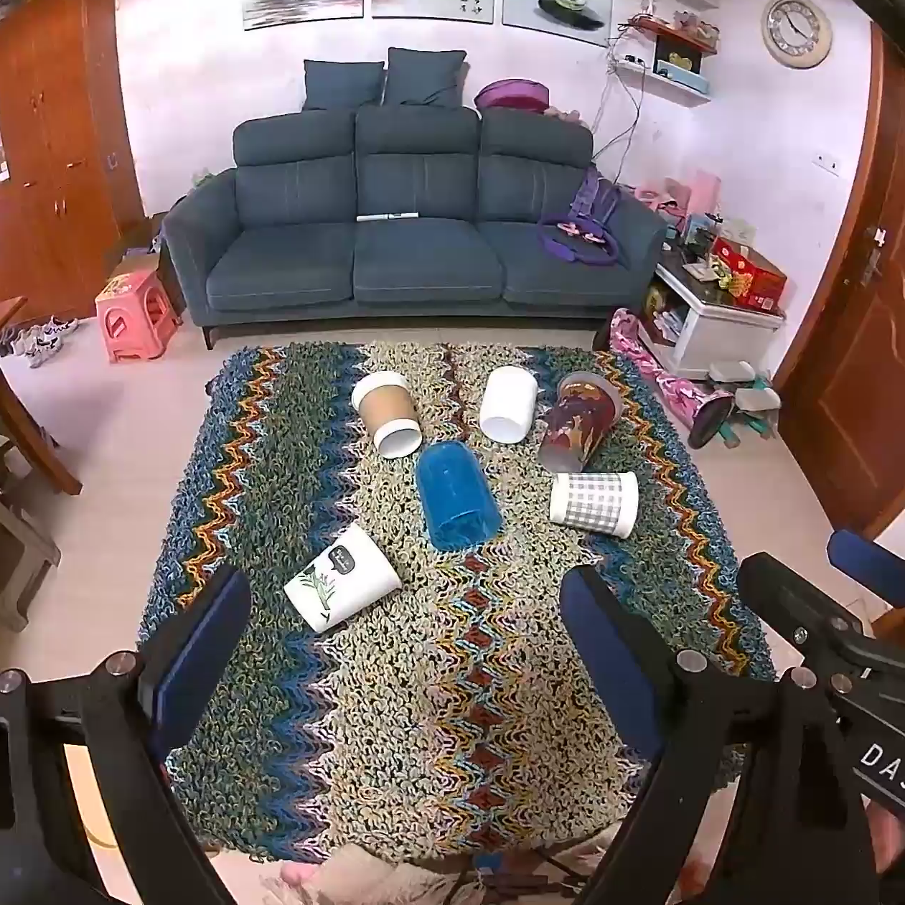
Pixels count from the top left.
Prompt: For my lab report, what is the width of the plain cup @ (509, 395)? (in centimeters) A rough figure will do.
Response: 6 centimeters

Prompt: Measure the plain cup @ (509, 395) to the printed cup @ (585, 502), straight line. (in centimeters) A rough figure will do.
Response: 16 centimeters

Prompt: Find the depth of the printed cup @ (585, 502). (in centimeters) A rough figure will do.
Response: 40 centimeters

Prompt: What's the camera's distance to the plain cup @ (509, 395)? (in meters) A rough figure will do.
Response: 0.50 meters

